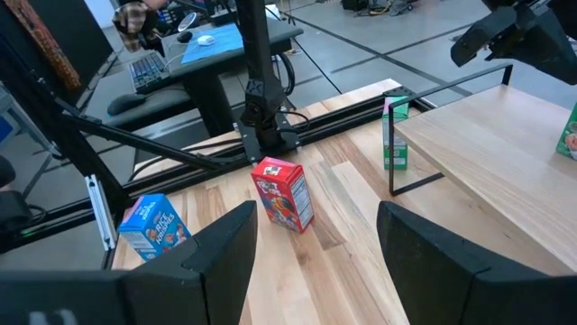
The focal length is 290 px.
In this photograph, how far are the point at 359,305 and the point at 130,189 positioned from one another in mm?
576

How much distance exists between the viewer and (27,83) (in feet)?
1.559

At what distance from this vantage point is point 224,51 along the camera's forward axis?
0.958 m

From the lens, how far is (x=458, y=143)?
1.233 feet

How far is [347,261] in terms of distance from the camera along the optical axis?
0.445m

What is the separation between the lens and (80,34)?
4.023 meters

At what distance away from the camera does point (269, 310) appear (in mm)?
412

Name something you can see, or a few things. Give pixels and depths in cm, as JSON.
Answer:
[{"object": "red box", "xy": [281, 193], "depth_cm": 45.6}, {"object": "blue box", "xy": [151, 227], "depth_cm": 43.7}]

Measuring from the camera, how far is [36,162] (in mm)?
2928

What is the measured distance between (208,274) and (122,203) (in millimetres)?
707

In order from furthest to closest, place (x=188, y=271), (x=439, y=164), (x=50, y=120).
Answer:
(x=50, y=120) → (x=439, y=164) → (x=188, y=271)

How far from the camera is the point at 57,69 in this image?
349.2cm

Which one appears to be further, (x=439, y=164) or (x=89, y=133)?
(x=89, y=133)

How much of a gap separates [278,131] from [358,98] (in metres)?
0.282

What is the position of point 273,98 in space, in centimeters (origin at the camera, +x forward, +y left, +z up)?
(60.4, 3.8, 13.5)

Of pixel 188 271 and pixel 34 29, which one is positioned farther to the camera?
pixel 34 29

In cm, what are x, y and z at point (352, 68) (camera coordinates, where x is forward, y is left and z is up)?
(319.7, -66.2, 105.6)

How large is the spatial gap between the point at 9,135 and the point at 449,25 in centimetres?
510.3
